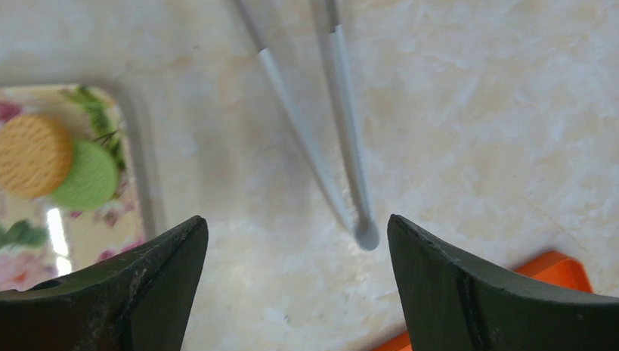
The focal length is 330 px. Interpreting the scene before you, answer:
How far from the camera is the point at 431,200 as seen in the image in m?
0.25

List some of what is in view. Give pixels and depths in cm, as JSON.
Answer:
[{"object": "pale marbled desk", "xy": [478, 129], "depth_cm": 24.5}]

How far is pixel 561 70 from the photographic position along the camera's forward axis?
0.25 m

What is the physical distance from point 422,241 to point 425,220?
0.488 feet

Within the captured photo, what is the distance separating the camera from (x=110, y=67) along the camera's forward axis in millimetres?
202

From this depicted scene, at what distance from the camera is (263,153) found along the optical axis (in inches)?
8.83

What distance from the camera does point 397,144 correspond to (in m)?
0.24

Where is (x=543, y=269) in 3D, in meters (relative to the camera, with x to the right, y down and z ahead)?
(0.185, 0.074, 0.257)

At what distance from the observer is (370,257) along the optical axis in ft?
0.81

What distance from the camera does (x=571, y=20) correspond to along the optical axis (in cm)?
24.3

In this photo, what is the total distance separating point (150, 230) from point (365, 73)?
7.20 inches

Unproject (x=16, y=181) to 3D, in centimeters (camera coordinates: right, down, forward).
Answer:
(-16.9, 0.4, 18.5)

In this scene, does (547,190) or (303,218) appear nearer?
(303,218)

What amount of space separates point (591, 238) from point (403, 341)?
0.600ft

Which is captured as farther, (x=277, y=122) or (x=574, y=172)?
(x=574, y=172)

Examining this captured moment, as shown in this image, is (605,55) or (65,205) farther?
(605,55)

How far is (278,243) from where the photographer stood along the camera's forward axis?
235 millimetres

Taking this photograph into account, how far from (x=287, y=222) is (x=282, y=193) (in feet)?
0.07
